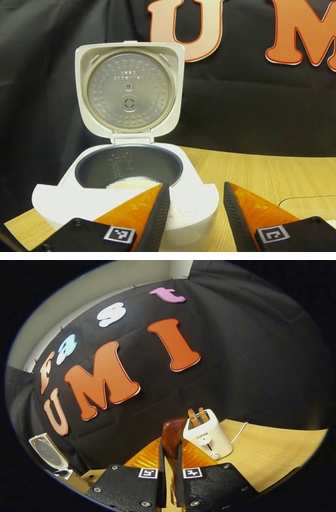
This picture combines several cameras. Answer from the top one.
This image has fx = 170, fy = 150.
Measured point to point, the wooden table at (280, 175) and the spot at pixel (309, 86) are 0.330 m apart.
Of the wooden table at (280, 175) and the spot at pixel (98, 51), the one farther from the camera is the wooden table at (280, 175).
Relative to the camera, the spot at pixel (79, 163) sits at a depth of 0.285 m.
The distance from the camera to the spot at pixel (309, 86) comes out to 0.368 m.
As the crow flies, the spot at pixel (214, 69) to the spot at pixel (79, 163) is 0.467 m.
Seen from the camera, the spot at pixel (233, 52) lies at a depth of 0.437 m.
